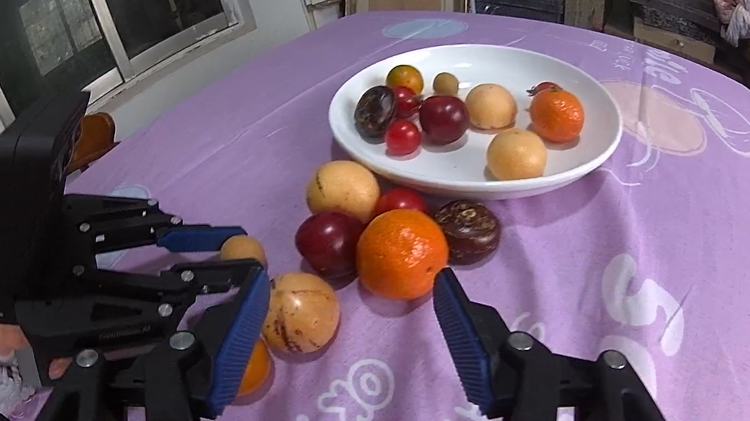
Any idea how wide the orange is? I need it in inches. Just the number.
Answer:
1.9
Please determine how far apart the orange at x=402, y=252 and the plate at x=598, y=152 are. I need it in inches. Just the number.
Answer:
6.3
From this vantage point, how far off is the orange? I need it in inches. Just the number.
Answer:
6.2
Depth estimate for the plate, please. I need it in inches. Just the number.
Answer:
7.4
